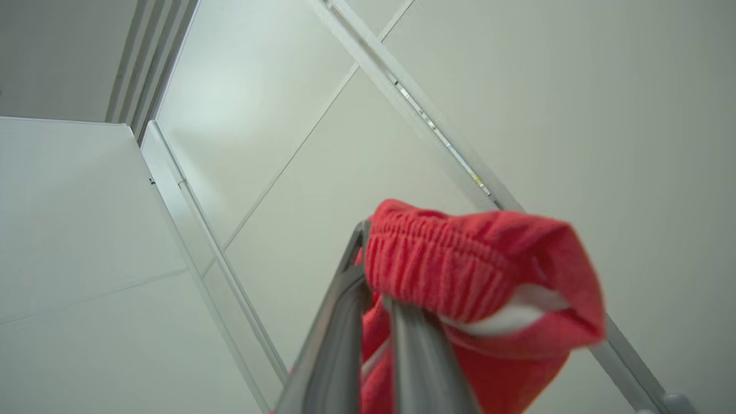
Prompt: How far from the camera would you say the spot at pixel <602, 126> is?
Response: It's about 49.8 cm away.

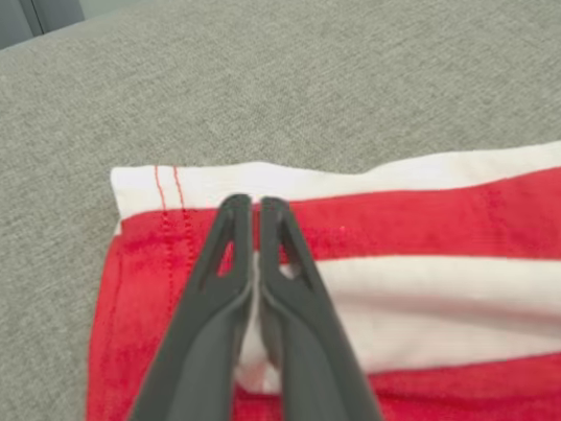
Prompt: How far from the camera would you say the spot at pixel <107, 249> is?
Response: It's about 12.8 cm away.

